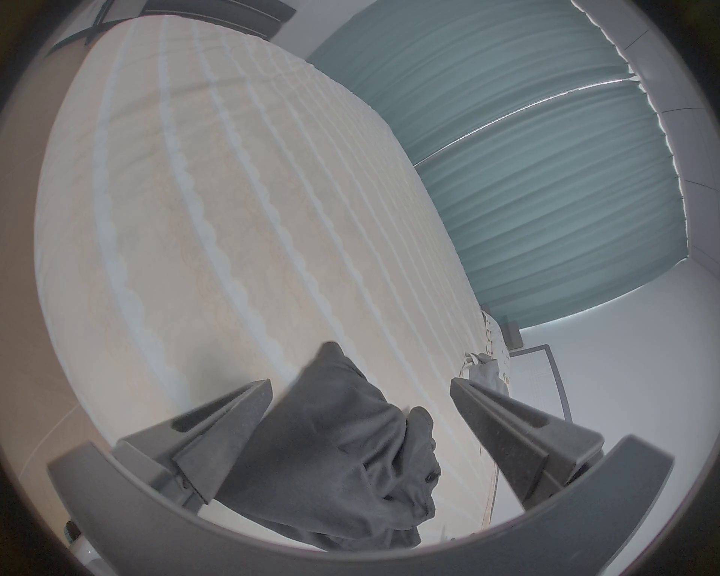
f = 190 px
- Checking: how far is point x=413, y=354 from my camera right now?
- 32 cm.
- Where along the depth axis is point x=456, y=366, counting from the camera?
- 50 cm.
- Tell me which of point x=509, y=176 and point x=441, y=271 sits nearer to the lens.
- Point x=441, y=271.
- Point x=294, y=362 — depth?
- 16 cm.
- Depth reading at point x=268, y=182?
- 20 cm.
- What's the spatial distance between point x=456, y=366 and point x=509, y=176?
- 142 cm.
- What is the Euclidean distance between point x=441, y=271 and point x=268, y=182?
- 60 cm.
- i need the depth for point x=308, y=415
- 13 cm.
